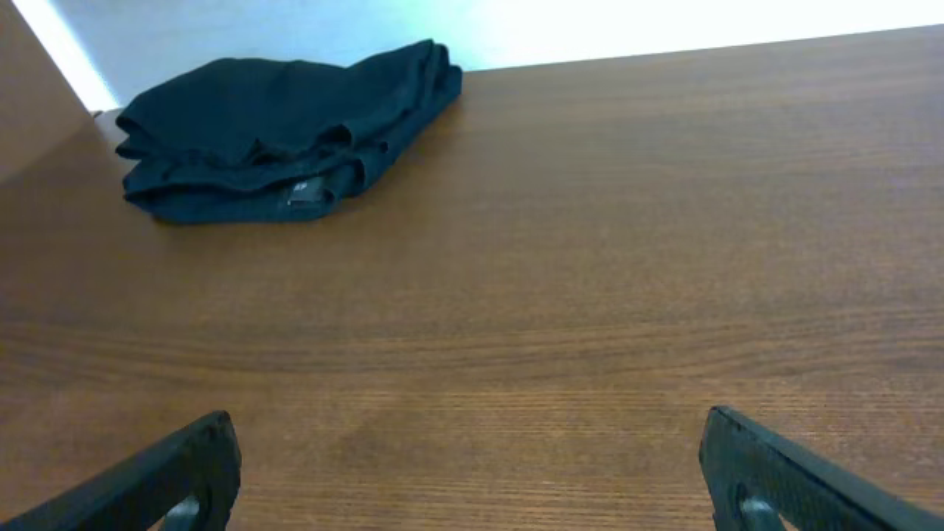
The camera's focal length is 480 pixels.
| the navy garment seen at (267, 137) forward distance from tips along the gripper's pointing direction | 36 cm |
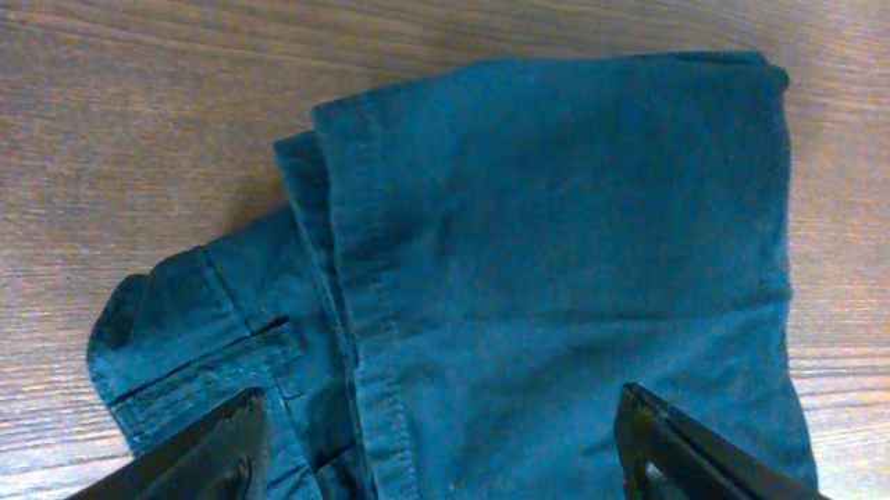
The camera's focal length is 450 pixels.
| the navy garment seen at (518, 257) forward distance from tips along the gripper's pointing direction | 10 cm |
